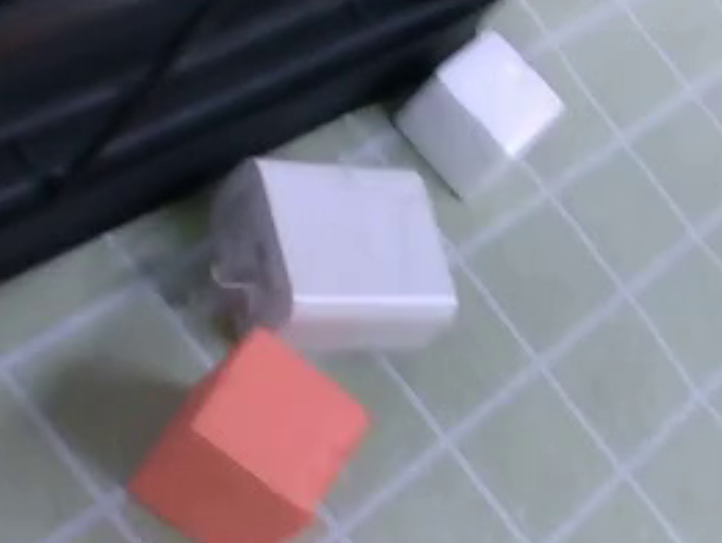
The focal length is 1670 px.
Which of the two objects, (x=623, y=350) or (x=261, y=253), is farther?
(x=623, y=350)

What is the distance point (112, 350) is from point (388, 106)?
0.416 feet

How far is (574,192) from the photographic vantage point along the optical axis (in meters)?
0.52

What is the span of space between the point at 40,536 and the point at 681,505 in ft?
0.63

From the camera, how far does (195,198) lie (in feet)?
1.44

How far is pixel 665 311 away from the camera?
51.0 centimetres

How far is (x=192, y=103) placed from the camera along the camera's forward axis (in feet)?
1.37

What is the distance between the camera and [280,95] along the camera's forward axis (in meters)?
0.44

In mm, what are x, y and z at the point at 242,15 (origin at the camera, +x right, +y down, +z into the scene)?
(-31, -68, 455)

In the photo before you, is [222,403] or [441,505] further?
[441,505]

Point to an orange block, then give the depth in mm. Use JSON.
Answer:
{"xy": [250, 450], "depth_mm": 367}

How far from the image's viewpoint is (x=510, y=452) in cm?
45.4

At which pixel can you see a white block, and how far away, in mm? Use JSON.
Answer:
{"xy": [338, 250], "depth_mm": 417}

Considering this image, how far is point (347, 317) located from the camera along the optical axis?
412 millimetres

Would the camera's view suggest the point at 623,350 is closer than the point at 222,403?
No

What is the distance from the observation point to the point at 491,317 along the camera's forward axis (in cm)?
47.5

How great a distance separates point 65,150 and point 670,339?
0.20 metres

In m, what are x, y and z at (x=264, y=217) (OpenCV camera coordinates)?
(-0.024, -0.013, 0.414)

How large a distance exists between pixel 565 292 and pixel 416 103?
0.234ft
